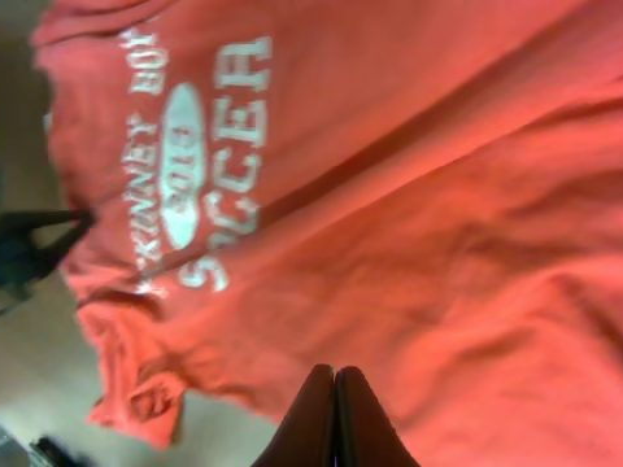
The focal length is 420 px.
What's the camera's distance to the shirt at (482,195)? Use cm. 23.6
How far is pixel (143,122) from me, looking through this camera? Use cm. 42.0
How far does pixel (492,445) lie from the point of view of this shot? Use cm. 25.1
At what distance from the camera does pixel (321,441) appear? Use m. 0.062
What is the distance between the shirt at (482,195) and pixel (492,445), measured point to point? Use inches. 6.0
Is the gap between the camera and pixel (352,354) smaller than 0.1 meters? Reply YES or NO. NO
